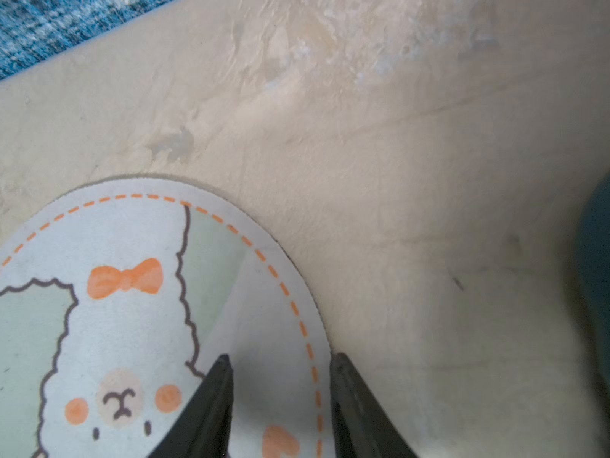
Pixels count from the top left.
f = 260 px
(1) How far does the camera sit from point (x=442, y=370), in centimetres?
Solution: ~10.0 cm
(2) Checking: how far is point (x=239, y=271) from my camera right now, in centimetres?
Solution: ~10.6 cm
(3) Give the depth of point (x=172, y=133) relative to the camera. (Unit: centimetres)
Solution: ~11.5 cm
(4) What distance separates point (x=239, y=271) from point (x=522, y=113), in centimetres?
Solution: ~12.8 cm
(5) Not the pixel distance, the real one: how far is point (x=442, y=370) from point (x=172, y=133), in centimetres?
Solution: ~14.5 cm
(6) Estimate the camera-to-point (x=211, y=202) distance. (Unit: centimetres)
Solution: ~10.9 cm
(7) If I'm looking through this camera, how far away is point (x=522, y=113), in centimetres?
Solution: ~11.0 cm
